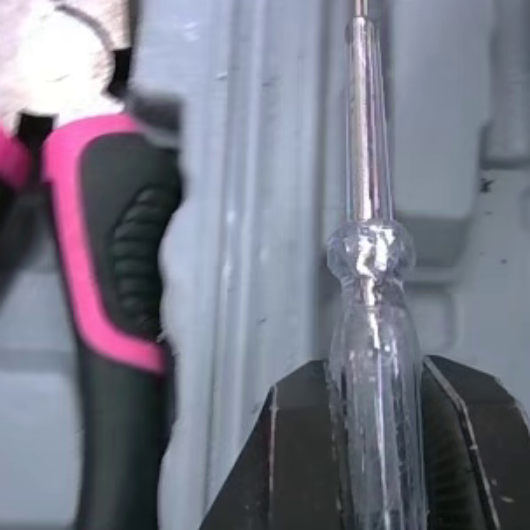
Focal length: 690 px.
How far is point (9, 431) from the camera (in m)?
0.111
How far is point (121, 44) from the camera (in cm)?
11.7
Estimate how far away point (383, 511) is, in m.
0.086
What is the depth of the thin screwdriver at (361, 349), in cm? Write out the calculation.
True size ≈ 1.3 cm
Edge pixels: (331, 352), (419, 344)
Size in pixels = √((419 - 331)² + (352 - 344)²) = 88 px
Depth = focal length × true size / size in pixels = 690 × 1.3 / 88 = 10.2 cm
